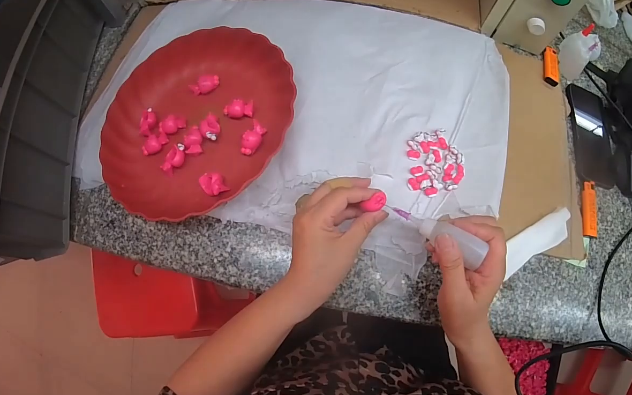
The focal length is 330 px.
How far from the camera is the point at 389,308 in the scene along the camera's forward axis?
0.332m

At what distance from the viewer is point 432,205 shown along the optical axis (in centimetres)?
34.3

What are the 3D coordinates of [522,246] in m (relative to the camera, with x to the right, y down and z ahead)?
(0.242, 0.049, 0.328)

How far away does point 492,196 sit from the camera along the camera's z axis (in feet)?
1.102

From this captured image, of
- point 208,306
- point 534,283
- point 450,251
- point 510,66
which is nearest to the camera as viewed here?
point 450,251

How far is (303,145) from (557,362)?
1.198 metres

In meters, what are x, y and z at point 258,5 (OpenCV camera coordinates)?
(-0.092, -0.292, 0.430)

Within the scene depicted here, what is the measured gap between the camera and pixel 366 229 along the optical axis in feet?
1.012

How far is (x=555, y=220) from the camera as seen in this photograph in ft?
1.067

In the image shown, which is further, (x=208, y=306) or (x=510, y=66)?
(x=208, y=306)

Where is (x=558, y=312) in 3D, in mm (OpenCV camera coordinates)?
(307, 133, 313)

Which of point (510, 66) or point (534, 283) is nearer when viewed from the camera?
point (534, 283)

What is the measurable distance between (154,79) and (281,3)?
207mm

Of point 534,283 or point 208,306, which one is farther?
point 208,306

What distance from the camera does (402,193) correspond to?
34.7 centimetres

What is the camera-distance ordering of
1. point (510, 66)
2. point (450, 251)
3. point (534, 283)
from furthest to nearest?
point (510, 66) → point (534, 283) → point (450, 251)

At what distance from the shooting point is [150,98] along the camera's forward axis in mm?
404

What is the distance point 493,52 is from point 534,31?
73 mm

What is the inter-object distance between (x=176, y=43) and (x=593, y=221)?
61.4cm

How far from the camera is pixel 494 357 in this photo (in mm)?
269

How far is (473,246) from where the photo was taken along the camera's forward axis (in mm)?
248

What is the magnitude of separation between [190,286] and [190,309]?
0.048 m

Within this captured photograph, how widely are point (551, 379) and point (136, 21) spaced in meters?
1.569
